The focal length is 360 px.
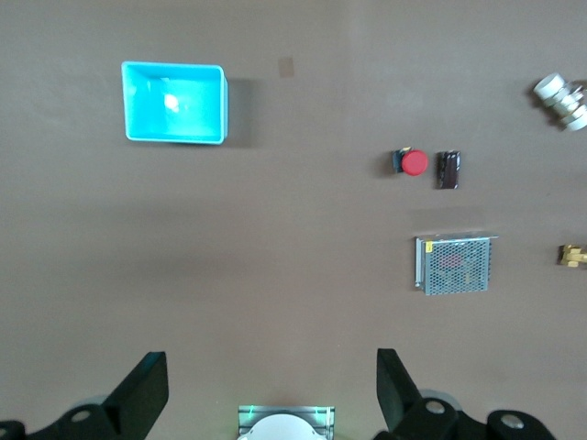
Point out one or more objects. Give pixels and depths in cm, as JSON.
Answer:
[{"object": "red button", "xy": [415, 161], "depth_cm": 52.5}, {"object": "cyan box", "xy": [175, 138], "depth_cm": 55.0}]

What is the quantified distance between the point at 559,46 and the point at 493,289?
1.363 feet

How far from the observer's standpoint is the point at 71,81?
1.856 feet

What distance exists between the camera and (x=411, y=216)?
62.1 centimetres

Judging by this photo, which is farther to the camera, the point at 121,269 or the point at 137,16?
the point at 121,269

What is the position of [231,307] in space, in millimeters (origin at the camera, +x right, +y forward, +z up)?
(-120, 659, -155)

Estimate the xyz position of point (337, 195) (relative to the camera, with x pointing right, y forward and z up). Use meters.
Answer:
(0.070, 0.611, 0.049)

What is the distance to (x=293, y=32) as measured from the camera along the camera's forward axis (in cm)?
55.1

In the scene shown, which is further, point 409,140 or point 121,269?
point 121,269

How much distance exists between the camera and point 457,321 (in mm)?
668

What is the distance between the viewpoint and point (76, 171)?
1.965 ft

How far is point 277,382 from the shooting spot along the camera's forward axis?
697 mm

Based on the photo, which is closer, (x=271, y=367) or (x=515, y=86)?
(x=515, y=86)

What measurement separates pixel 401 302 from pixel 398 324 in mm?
47

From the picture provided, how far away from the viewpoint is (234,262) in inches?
25.13

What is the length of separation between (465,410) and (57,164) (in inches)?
35.23

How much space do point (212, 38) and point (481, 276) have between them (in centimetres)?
59.5

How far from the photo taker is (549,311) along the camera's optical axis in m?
0.664
